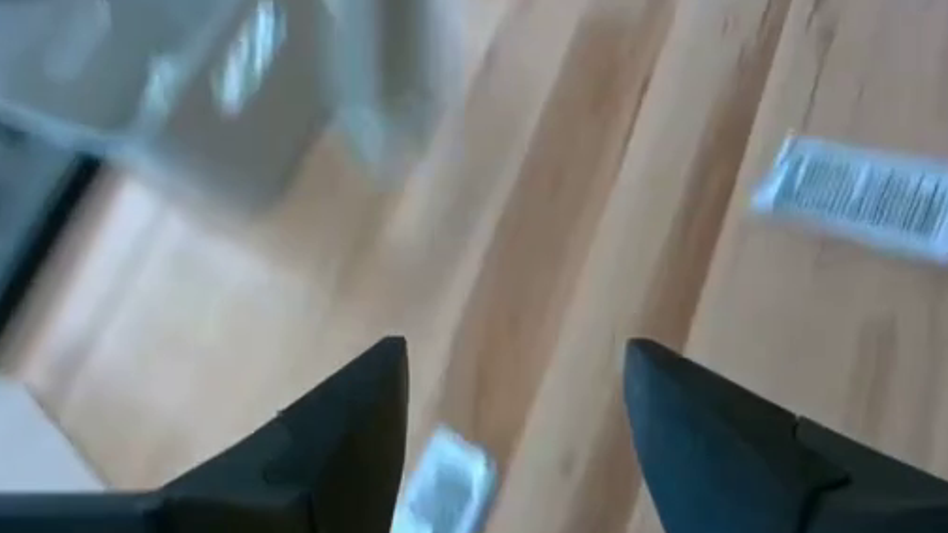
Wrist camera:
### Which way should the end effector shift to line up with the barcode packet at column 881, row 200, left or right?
Compared with the jaws, the barcode packet at column 881, row 200 is off to the right.

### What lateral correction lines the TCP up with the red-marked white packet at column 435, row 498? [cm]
The left/right displacement of the red-marked white packet at column 435, row 498 relative to the tool tip is 2.3 cm left.

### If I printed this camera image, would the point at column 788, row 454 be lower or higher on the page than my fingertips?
In the camera image, the point at column 788, row 454 appears lower than the fingertips.

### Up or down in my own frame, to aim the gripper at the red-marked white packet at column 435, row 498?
In gripper coordinates, pointing straight at the red-marked white packet at column 435, row 498 requires the gripper to move down.

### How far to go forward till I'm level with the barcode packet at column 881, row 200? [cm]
Looking down the gripper's axis, the fingertips are behind the barcode packet at column 881, row 200 by 9.5 cm.

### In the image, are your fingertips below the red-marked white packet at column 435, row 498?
No.

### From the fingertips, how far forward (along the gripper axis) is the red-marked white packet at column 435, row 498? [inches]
The along-axis distance from the fingertips to the red-marked white packet at column 435, row 498 works out to 3.3 in.

